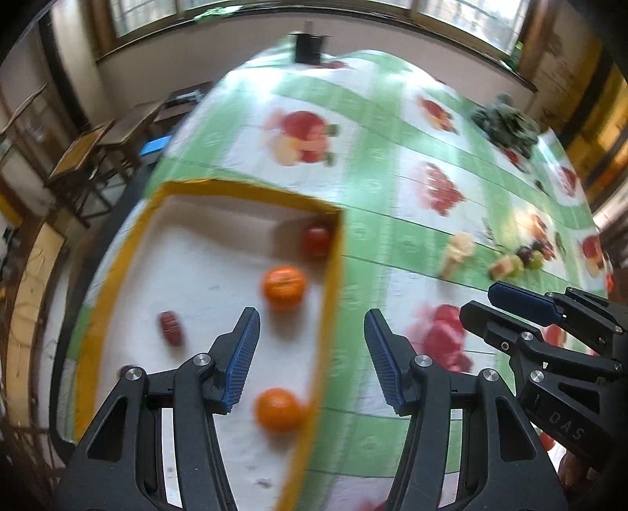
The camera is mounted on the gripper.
Check whether the distance from the camera to the spot at pixel (x=186, y=149) is below 60 cm.
A) Yes B) No

A

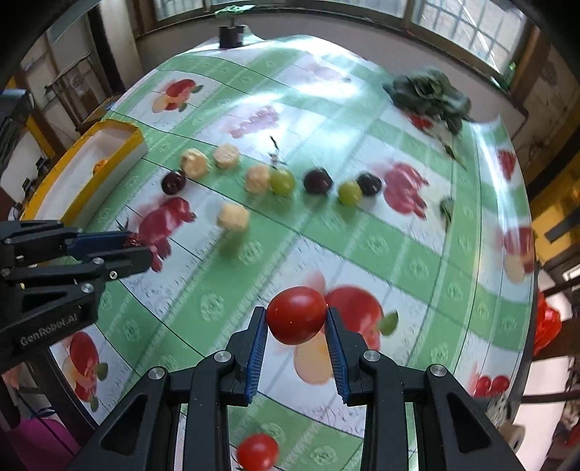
Check whether the distance from the camera to the spot at pixel (x=185, y=82) is below 20 cm.
A) Yes B) No

B

